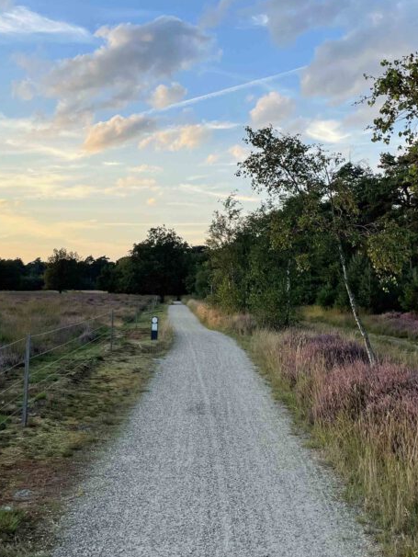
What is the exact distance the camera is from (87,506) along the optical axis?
6.15m

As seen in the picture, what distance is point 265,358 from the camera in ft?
58.0

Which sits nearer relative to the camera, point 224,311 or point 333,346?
point 333,346

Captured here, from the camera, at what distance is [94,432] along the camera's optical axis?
9.19 m

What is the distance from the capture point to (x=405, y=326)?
29280mm

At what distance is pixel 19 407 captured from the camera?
1047 centimetres

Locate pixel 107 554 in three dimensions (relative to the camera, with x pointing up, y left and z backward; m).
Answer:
(-2.34, 0.88, -5.07)

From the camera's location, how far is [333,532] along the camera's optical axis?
223 inches

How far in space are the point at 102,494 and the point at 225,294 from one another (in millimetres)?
30109

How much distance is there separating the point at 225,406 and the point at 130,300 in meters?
58.4

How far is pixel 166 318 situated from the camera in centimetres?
3910

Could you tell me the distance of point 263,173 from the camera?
49.1ft

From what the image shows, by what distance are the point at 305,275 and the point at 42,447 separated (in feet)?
109

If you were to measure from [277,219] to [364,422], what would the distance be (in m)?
7.41

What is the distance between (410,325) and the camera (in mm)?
29248

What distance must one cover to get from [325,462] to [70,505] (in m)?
3.49

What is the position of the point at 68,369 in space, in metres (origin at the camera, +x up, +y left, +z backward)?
(-2.31, 3.64, -14.52)

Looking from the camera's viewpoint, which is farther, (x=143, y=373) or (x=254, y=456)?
(x=143, y=373)

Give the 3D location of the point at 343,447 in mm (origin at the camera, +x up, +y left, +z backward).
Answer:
(-2290, -1852, -8058)

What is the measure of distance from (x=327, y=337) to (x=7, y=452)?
1167cm

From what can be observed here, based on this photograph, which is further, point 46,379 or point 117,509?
point 46,379

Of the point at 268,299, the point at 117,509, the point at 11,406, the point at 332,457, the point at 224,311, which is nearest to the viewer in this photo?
the point at 117,509

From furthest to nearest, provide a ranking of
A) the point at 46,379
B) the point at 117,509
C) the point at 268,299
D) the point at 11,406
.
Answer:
the point at 268,299, the point at 46,379, the point at 11,406, the point at 117,509
